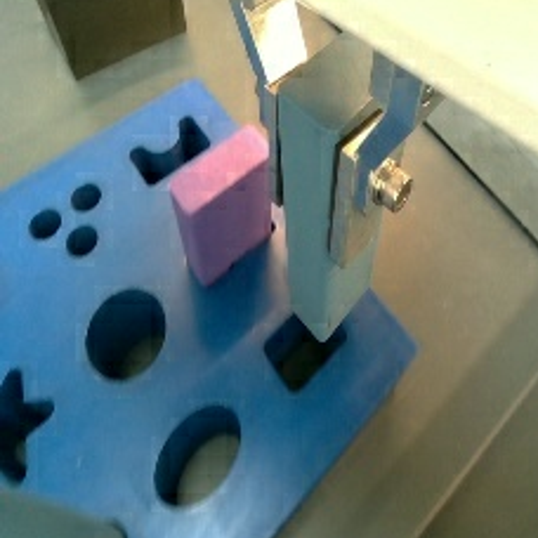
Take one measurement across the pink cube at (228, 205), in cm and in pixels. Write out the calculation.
Real size ~ 5.4 cm
Opposite edges: (197, 162), (256, 244)
Size in pixels = sqrt((256 - 197)**2 + (244 - 162)**2) = 101 px
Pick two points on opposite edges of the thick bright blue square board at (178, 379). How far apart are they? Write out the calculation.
Real size ~ 22.8 cm
Opposite edges: (18, 184), (289, 514)
Size in pixels = sqrt((289 - 18)**2 + (514 - 184)**2) = 427 px
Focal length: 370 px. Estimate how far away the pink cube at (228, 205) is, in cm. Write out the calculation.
Depth = focal length * real size / size in pixels = 370 * 5.4 / 101 = 19.8 cm
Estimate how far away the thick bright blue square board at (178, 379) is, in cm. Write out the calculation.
Depth = focal length * real size / size in pixels = 370 * 22.8 / 427 = 19.8 cm
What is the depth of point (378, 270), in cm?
29.0
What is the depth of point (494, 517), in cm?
18.8
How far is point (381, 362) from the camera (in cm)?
20.7
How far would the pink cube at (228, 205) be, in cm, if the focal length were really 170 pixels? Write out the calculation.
Depth = focal length * real size / size in pixels = 170 * 5.4 / 101 = 9.1 cm
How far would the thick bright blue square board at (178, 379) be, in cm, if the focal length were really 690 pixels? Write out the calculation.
Depth = focal length * real size / size in pixels = 690 * 22.8 / 427 = 36.8 cm
